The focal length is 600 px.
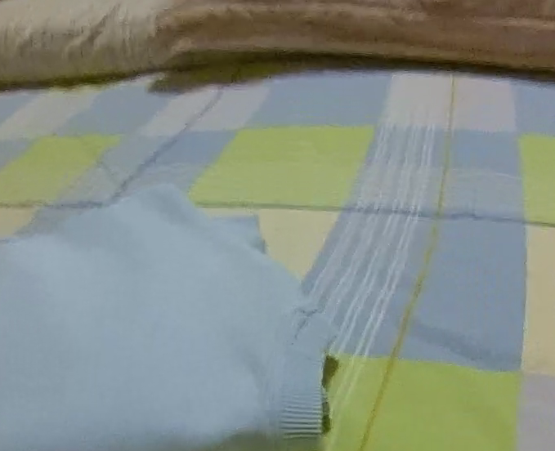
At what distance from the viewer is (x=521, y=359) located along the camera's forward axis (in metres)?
0.299

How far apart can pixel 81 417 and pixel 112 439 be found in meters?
0.019

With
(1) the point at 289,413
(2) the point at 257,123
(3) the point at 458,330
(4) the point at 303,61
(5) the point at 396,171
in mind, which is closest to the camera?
(1) the point at 289,413

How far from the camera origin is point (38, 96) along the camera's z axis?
3.122 feet

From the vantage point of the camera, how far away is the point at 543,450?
24.5 centimetres

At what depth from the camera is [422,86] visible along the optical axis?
709 millimetres

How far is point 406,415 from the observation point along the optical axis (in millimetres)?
276

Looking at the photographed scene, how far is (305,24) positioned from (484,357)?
58.2 cm

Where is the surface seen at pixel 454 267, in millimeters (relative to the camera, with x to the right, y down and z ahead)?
(115, 24, 384)

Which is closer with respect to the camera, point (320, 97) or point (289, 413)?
point (289, 413)

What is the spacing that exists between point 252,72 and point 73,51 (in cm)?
31.7

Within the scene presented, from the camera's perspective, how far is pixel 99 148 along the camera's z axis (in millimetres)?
687

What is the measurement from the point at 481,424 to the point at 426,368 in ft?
0.151

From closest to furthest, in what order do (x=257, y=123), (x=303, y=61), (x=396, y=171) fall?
(x=396, y=171)
(x=257, y=123)
(x=303, y=61)

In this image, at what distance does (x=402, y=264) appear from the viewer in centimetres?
39.5

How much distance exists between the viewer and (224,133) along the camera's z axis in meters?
0.661

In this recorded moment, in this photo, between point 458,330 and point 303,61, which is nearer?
point 458,330

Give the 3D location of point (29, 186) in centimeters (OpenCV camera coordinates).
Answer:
(-26.6, -5.0, 62.4)

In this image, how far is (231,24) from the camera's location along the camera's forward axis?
0.794 meters

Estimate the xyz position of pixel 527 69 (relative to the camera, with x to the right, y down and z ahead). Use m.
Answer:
(0.325, -0.215, 0.735)

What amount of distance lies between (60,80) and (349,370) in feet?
2.856

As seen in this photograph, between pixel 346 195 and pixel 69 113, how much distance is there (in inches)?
19.98

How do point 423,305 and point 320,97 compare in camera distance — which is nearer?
point 423,305
